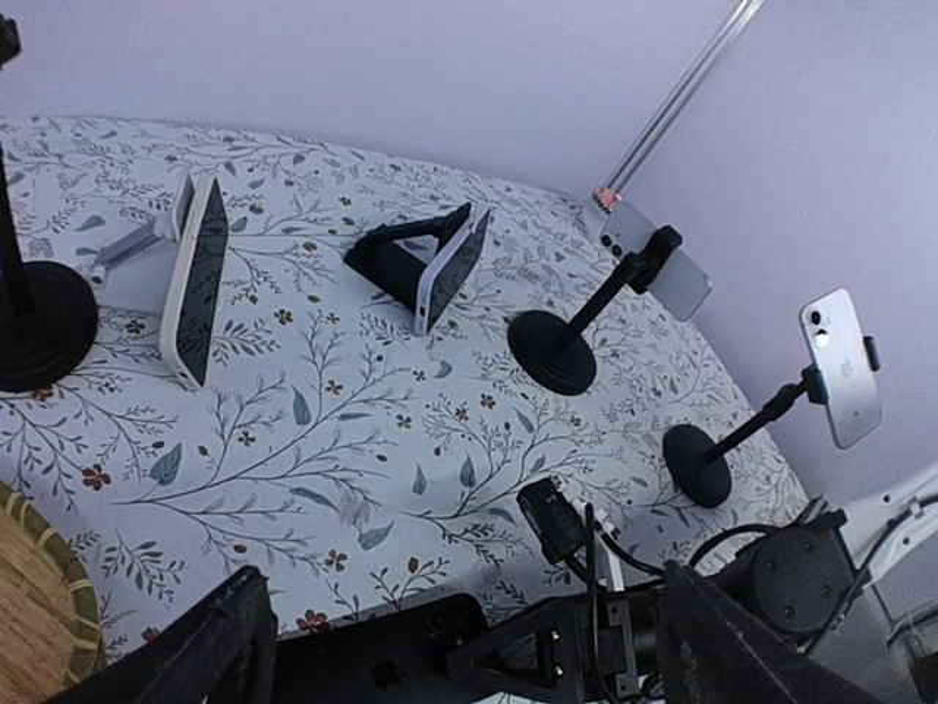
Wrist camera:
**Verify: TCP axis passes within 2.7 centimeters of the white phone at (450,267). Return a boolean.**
false

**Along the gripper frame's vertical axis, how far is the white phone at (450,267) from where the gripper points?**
down 4.3 centimeters

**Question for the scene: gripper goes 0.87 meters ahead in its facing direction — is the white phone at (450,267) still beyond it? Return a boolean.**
false

